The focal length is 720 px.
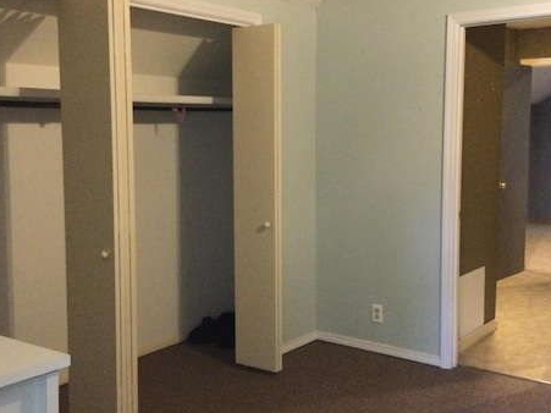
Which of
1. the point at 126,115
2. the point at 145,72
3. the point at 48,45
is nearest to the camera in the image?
the point at 126,115

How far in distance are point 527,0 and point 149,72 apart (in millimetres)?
2117

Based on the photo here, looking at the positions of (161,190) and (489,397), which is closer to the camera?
(489,397)

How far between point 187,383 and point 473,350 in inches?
70.1

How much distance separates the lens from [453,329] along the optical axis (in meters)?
4.04

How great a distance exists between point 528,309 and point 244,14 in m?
3.13

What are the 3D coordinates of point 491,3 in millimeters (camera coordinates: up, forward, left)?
(1057, 3723, -1123)

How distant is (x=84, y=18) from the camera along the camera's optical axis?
288cm

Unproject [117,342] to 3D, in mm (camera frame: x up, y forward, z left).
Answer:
(-564, 2992, 653)

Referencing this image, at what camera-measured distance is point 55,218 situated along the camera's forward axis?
379 cm

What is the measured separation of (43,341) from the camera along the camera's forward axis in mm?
3780

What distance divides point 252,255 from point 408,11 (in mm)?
1620

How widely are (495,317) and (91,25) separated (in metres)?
3.49

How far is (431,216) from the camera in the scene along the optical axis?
404cm

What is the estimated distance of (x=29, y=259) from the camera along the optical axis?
12.1 feet

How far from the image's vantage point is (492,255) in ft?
15.9

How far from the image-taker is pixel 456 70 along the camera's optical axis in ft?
12.7

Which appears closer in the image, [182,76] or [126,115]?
[126,115]

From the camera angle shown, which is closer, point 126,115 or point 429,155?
point 126,115

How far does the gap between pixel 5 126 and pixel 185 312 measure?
1710 mm

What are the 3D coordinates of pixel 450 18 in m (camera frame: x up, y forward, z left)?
(1.01, 3.86, -0.94)

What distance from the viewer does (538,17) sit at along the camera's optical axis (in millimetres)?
3596

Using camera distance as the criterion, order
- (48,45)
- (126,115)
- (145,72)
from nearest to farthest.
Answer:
(126,115), (48,45), (145,72)
